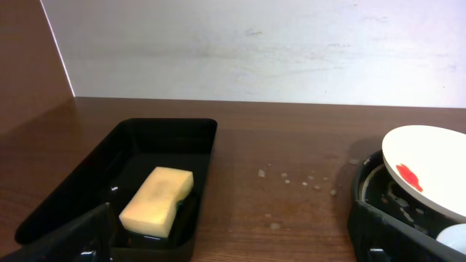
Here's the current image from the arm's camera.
(1) Which way — left or right — should the gripper slide to line up with the plate seen at (423,148)?
A) right B) left
Solution: A)
(2) Lateral avoidance of the tray seen at (148,143): which direction should the gripper move?
A) right B) left
Solution: A)
